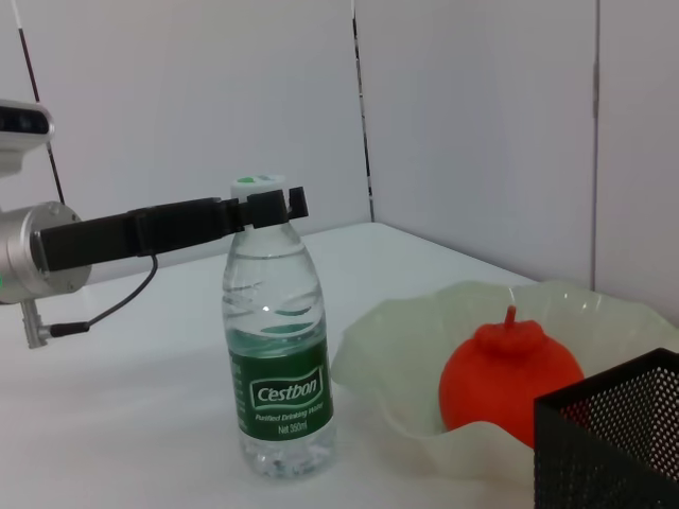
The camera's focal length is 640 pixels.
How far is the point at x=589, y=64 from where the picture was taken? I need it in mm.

556 mm

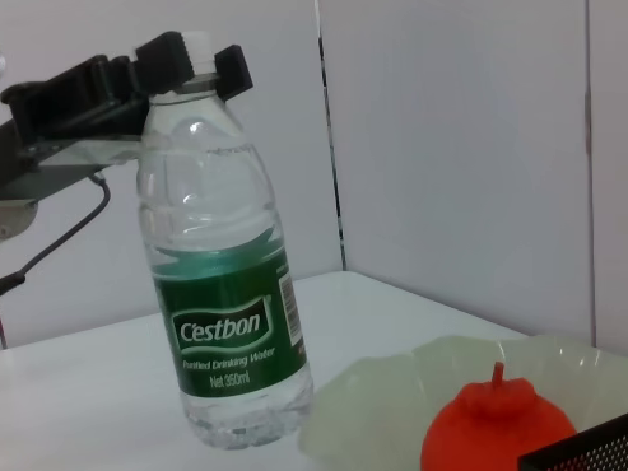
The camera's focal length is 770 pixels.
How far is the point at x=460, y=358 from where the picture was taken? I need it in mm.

532 mm

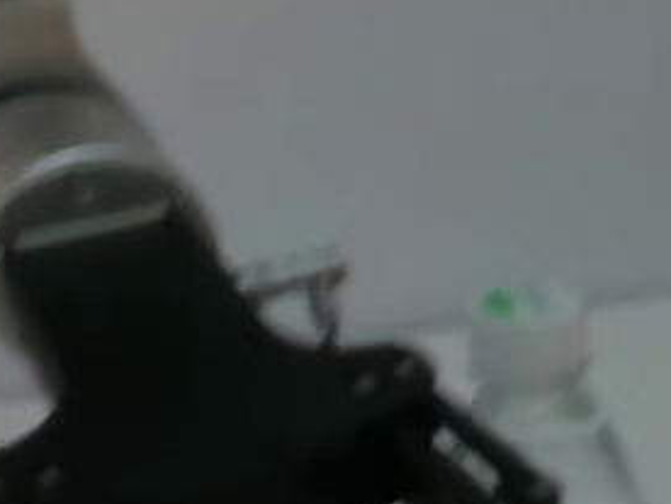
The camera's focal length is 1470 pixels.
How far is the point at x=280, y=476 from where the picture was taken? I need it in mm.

315 mm

